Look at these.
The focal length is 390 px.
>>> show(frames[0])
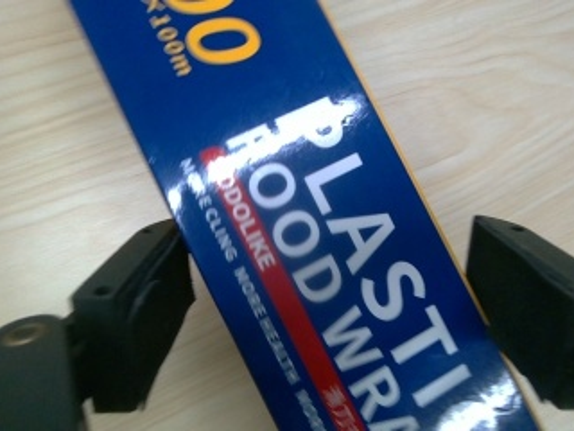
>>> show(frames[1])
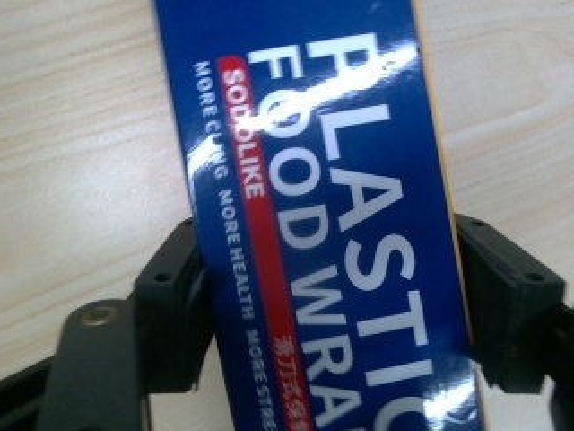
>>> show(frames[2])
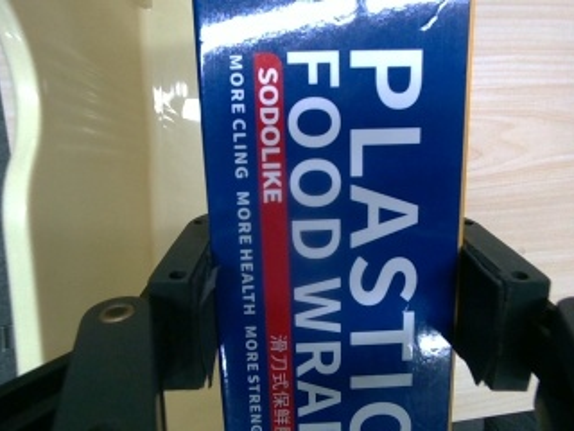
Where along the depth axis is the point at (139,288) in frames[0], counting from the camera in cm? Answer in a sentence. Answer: Its depth is about 7.1 cm.
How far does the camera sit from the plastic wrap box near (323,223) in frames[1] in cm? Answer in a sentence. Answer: That's 7.8 cm.
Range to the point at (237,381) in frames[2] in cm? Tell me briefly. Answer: Maybe 8.6 cm.
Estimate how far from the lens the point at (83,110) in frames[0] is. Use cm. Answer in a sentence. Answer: It's roughly 13.0 cm from the lens.
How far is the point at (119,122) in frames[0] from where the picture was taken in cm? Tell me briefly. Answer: Estimated at 13.1 cm.
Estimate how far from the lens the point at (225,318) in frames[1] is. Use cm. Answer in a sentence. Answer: It's about 7.9 cm away.
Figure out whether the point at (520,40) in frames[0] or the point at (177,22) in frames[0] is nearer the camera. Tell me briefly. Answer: Closer: the point at (177,22) in frames[0]
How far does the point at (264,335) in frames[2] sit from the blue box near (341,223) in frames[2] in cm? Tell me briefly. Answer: 2.9 cm or so.
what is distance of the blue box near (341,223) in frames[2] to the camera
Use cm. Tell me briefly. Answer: Roughly 8.1 cm from the viewpoint.
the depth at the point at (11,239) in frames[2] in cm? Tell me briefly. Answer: Roughly 15.4 cm from the viewpoint.
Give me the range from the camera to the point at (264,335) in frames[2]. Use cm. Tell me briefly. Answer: Depth: 8.4 cm.
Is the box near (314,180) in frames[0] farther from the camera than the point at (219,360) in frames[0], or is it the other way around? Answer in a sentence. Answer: The point at (219,360) in frames[0] is the farther one.
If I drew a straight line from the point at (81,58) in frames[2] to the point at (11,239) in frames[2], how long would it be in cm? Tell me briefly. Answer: Close to 10.2 cm.
